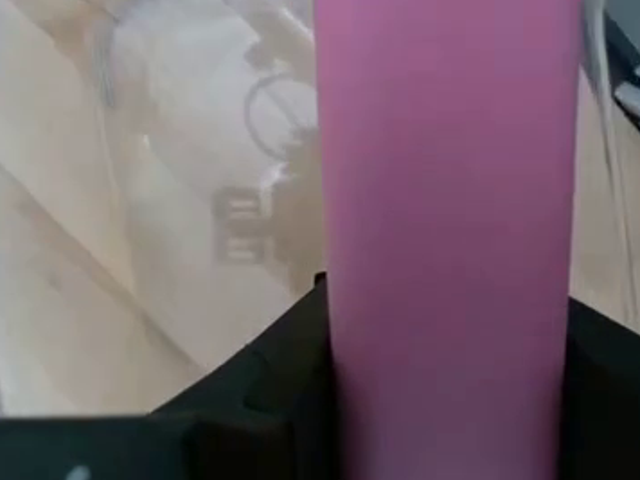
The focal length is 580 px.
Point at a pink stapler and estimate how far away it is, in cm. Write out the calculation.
Location: (446, 184)
Edge pixels: (324, 199), (572, 199)
Apparent span = 572 - 324 = 248 px
True span ≈ 3.0 cm
Distance from the camera = focal length × true span / apparent span = 580 × 3.0 / 248 = 7.0 cm
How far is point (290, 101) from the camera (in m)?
0.23
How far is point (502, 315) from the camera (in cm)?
7.0
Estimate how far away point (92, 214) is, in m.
0.23
